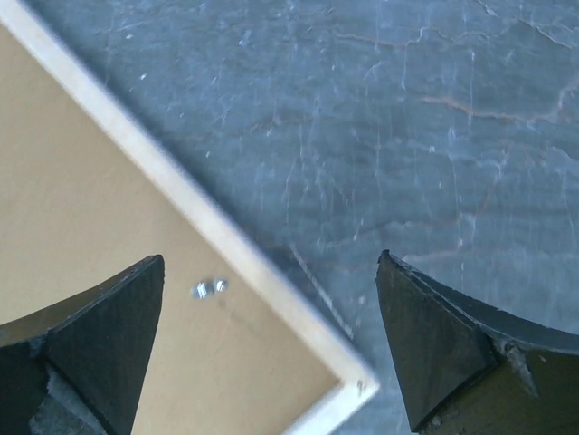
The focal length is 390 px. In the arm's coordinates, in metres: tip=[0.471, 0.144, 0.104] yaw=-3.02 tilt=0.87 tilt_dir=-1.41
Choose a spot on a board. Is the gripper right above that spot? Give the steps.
Board: pixel (42, 195)
Spot straight below the gripper: (278, 243)
Gap right in the image ≈ -0.149 m
Gap up in the image ≈ 0.030 m
Image right, in the arm's axes = (cos(yaw), sin(yaw)) = (cos(-3.02), sin(-3.02)) = (-0.993, -0.121)
Image up, in the arm's axes = (-sin(yaw), cos(yaw)) = (0.121, -0.993)
Move = gap right * image right + gap up * image up = -0.149 * (-0.993, -0.121) + 0.030 * (0.121, -0.993) = (0.152, -0.012) m
New position = tip + move = (0.471, 0.144) + (0.152, -0.012) = (0.623, 0.132) m
Length of the move = sqrt(0.152^2 + (-0.012)^2) = 0.152 m
Lined up (within 0.02 m)? 0.152 >= 0.02, so no
